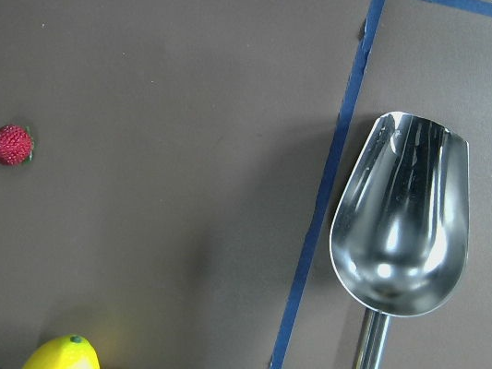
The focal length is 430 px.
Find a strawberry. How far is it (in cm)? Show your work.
Position in the image: (10, 143)
Endpoints: (4, 125), (17, 163)
Span in the image = sqrt((17 - 4)**2 + (163 - 125)**2) = 40 px
Physical span ~ 3.1 cm
Distance = focal length * physical span / span in the image = 430 * 3.1 / 40 = 33.3 cm
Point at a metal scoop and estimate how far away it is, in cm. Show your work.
Position in the image: (401, 225)
Endpoints: (330, 240), (467, 240)
Span in the image = 467 - 330 = 137 px
Physical span ~ 9.7 cm
Distance = focal length * physical span / span in the image = 430 * 9.7 / 137 = 30.4 cm
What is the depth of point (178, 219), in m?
0.352
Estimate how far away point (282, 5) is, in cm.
33.5
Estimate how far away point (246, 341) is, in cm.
35.4
